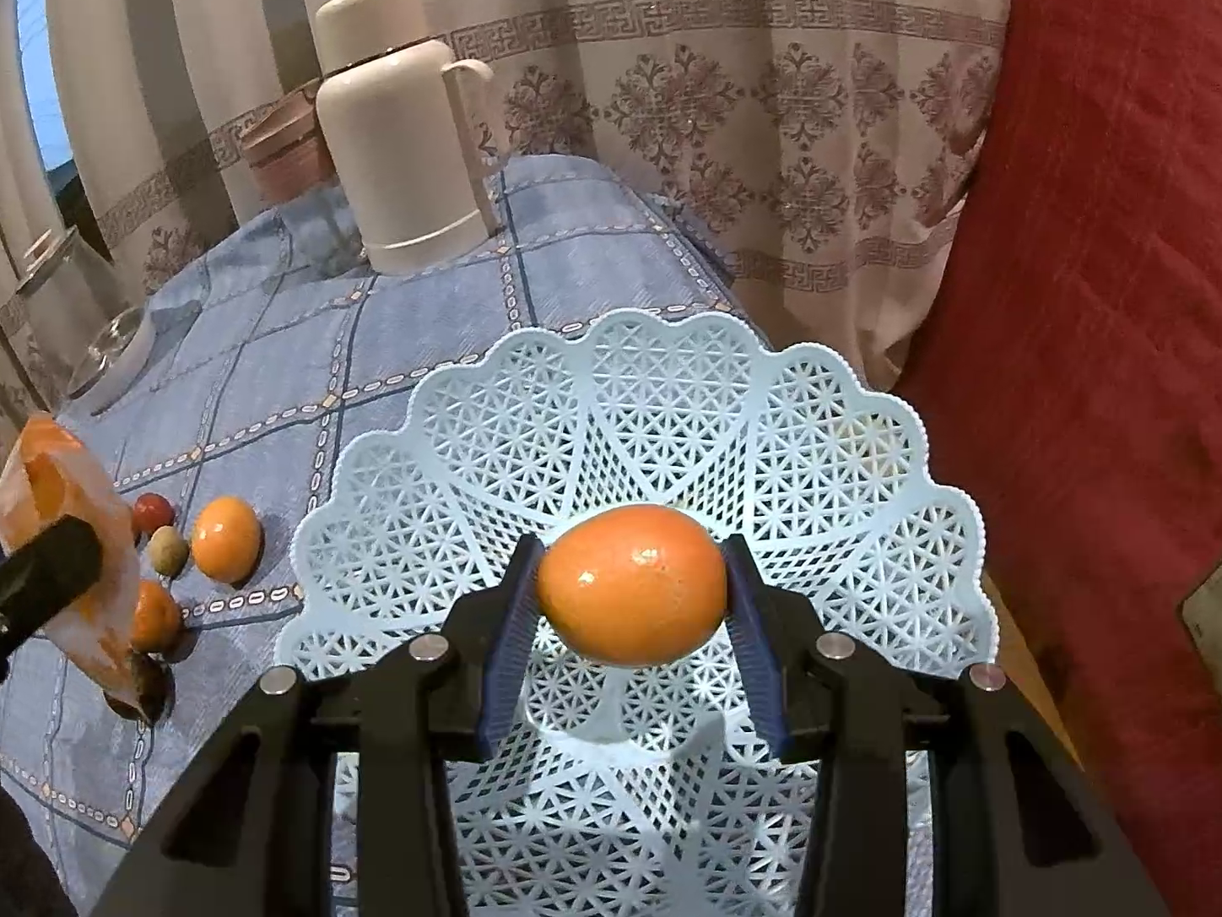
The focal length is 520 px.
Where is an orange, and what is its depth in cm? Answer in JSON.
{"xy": [630, 588], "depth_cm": 9.6}
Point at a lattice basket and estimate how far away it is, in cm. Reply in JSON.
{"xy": [630, 816], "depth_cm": 12.0}
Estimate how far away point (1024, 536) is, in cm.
72.0
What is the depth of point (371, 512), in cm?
17.3
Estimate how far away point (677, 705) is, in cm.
15.2
